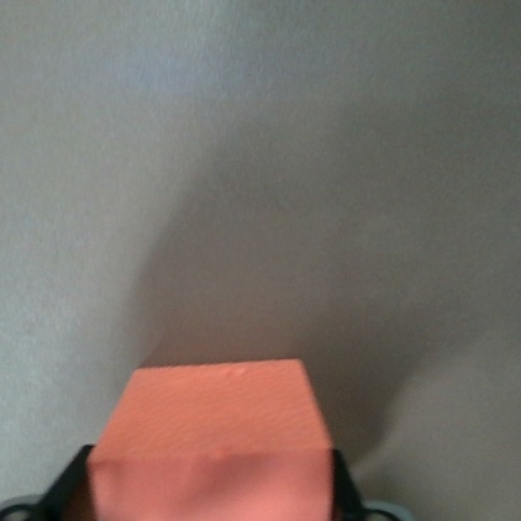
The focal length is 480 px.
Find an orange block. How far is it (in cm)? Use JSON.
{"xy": [210, 463], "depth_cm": 11.5}
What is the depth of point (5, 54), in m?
0.143
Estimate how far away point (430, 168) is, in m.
0.155
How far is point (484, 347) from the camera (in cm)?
17.1
